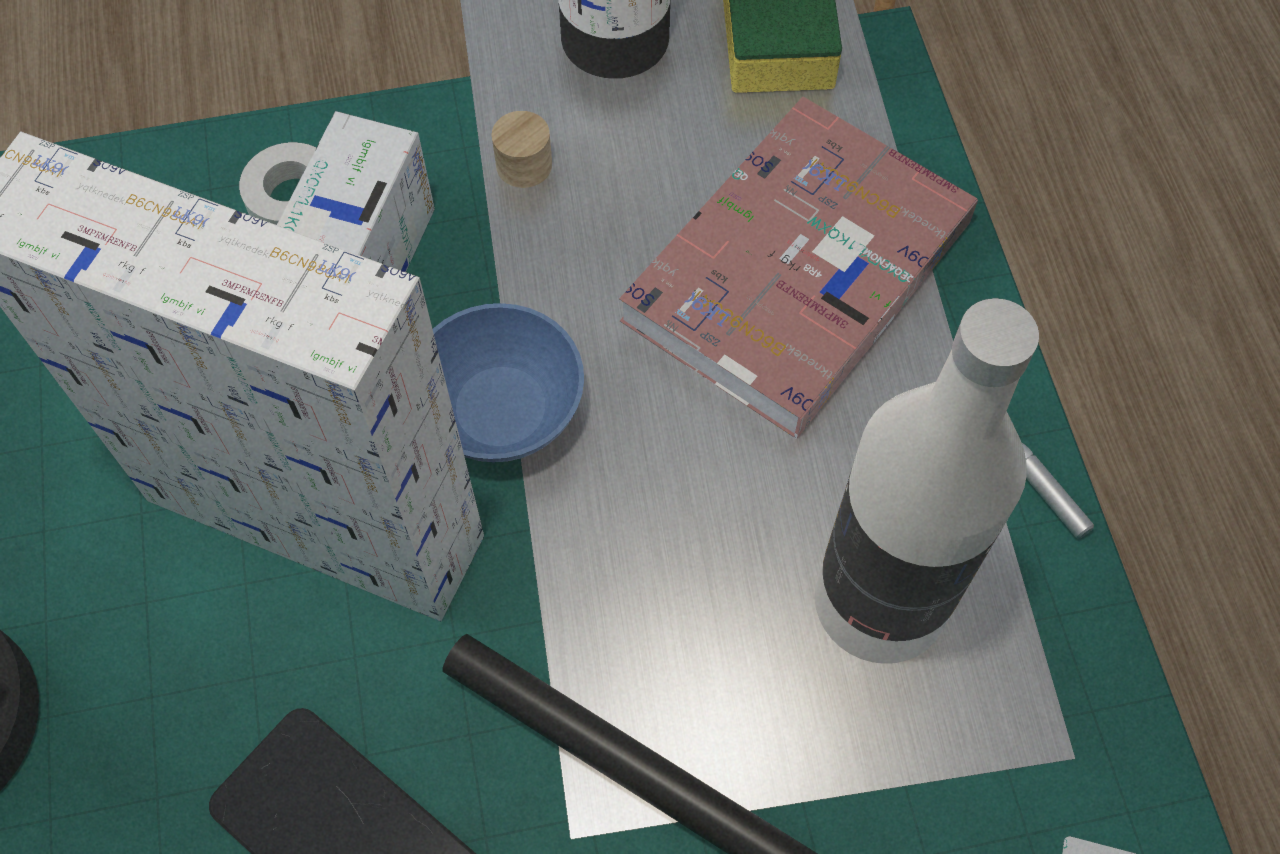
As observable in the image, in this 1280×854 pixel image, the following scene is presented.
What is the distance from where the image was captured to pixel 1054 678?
0.801 m

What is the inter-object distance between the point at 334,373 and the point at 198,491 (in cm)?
25.4

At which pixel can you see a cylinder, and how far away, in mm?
[522,149], 923 mm

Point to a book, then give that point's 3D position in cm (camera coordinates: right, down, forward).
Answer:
[797,264], at (9.7, -10.1, 89.1)

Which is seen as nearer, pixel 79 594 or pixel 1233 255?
pixel 79 594

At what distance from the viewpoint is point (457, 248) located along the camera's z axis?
3.047 feet

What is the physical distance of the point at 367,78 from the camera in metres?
2.167

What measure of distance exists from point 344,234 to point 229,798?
321 millimetres

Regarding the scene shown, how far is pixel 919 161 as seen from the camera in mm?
960

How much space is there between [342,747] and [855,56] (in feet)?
1.889

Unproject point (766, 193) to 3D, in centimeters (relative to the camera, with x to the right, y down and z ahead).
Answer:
(8.0, -14.8, 91.5)

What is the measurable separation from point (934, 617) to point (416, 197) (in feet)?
1.347

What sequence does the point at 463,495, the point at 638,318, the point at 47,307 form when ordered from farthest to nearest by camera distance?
the point at 638,318
the point at 463,495
the point at 47,307

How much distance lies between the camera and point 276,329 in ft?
1.894

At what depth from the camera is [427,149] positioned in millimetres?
964

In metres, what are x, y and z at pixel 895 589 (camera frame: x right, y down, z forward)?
(0.125, 0.079, 0.704)

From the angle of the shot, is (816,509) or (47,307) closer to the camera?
(47,307)

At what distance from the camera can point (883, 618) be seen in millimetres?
742

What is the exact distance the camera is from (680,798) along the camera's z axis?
74.7 cm
